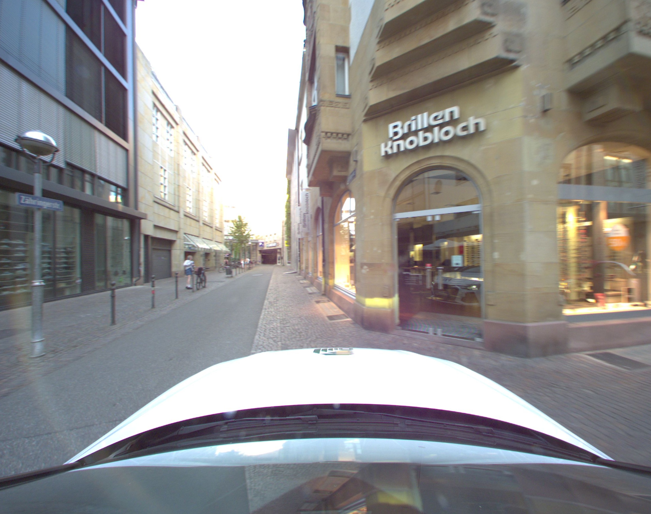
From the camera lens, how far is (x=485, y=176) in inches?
152

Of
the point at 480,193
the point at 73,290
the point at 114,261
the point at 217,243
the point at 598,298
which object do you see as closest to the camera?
the point at 480,193

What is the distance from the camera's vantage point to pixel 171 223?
19.2 meters

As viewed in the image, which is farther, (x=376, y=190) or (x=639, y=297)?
(x=639, y=297)

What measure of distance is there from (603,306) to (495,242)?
8.86ft

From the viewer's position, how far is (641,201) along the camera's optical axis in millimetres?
4364

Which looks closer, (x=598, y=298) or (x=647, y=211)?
(x=598, y=298)

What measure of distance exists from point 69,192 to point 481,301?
13.2 metres

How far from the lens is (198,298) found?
32.6 feet

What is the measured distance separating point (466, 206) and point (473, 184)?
14.0 inches

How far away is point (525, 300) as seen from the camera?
3.60 metres

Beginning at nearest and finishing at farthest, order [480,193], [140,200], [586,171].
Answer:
1. [480,193]
2. [586,171]
3. [140,200]

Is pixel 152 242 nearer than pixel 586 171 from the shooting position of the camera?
No

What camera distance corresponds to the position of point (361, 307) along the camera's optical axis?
511 cm

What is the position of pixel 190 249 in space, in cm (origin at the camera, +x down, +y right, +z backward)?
(-57, -1373, -2394)

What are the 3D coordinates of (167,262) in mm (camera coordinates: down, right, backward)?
(594, -13323, -19982)

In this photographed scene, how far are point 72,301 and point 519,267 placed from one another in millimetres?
13821

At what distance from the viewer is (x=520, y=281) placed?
359cm

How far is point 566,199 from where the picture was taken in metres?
4.11

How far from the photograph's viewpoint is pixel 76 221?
10395 millimetres

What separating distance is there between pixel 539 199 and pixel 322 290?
6.86 m

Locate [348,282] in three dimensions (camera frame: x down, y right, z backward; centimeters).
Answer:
(91, 62, -813)

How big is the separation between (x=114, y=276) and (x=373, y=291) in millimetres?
15728
